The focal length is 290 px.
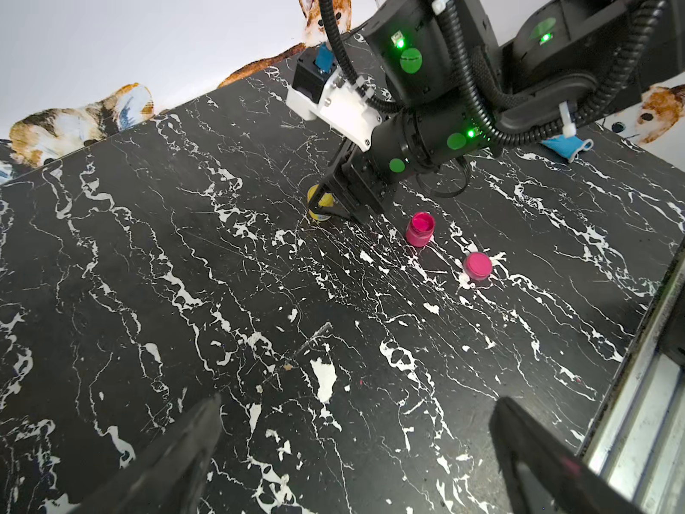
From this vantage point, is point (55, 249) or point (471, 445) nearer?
point (471, 445)

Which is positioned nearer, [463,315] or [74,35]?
[463,315]

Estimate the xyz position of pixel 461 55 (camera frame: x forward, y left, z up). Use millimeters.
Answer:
(166, -72, 113)

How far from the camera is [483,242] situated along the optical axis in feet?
1.253

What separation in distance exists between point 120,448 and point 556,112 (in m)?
0.430

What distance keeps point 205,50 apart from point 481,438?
67.2 cm

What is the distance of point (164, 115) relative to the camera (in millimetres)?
487

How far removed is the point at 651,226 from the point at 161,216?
0.697m

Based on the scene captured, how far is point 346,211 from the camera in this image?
32.4cm

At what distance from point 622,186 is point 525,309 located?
0.960 feet

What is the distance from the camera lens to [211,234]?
38.2 cm

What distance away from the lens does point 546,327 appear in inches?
13.00

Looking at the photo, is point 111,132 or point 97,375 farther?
point 111,132

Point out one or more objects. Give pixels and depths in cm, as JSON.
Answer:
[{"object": "pink paint jar", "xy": [419, 228], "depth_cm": 36.7}]

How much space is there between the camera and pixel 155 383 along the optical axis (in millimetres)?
305

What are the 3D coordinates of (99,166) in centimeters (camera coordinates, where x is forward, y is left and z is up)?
(43.3, 34.7, 12.3)

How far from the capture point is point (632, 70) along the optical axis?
14.3 cm

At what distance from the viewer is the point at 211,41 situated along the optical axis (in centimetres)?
51.0
